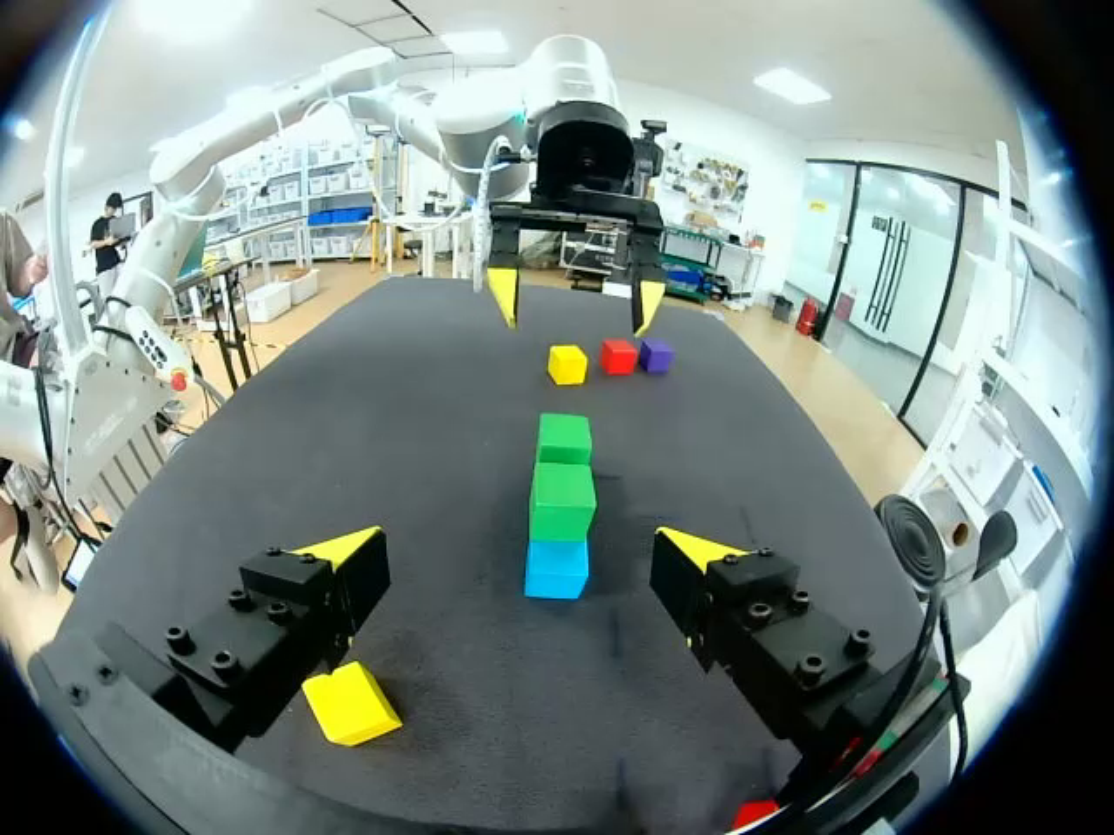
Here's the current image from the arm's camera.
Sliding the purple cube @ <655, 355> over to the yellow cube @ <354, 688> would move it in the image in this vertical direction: down.
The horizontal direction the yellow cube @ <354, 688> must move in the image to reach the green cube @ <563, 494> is right.
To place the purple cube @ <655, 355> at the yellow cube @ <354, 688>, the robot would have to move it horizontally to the left in the image.
